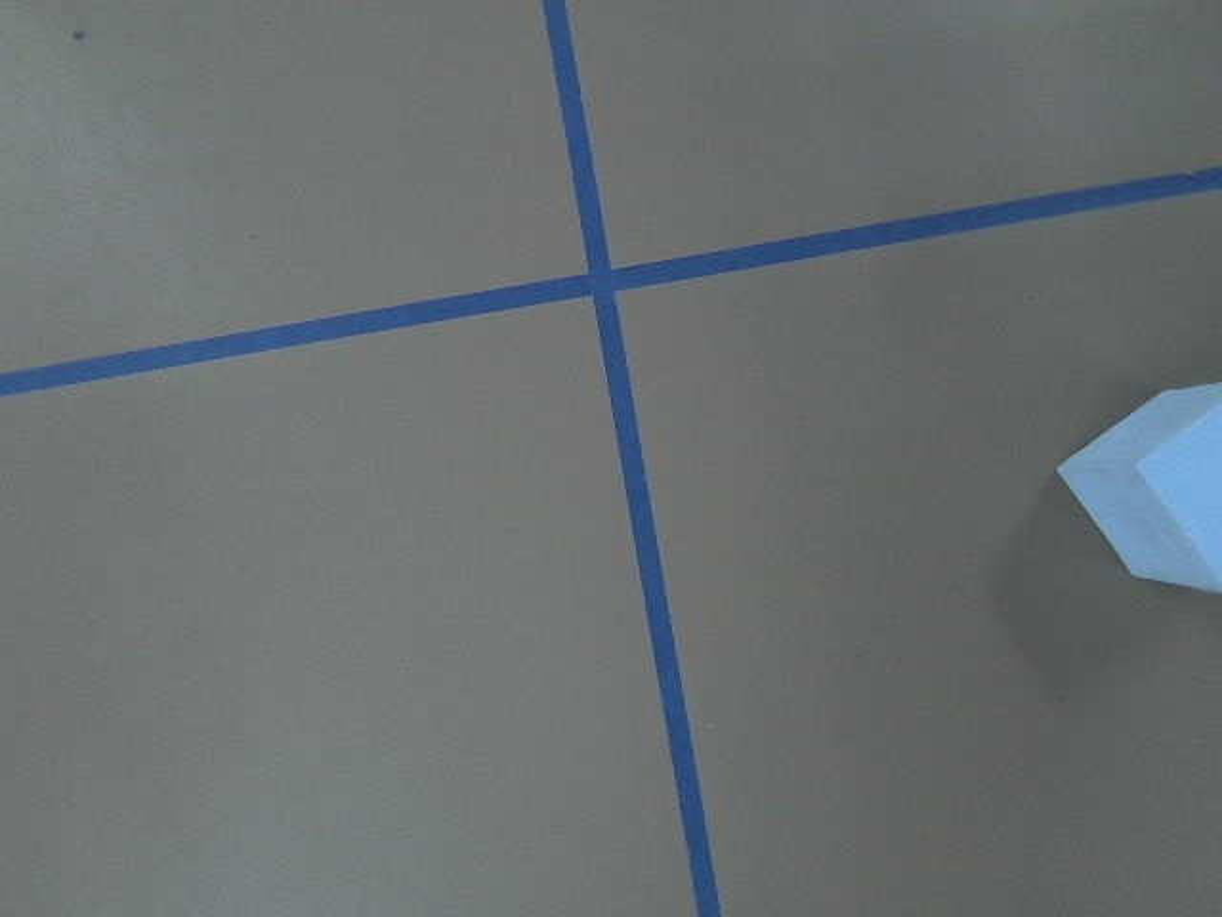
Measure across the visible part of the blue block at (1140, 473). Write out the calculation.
True size ~ 7.1 cm
Edges: (1140, 407), (1140, 575)
Size in pixels = 575 - 407 = 168 px
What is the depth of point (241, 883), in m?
0.393
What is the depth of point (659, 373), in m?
0.395
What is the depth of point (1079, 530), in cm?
39.3
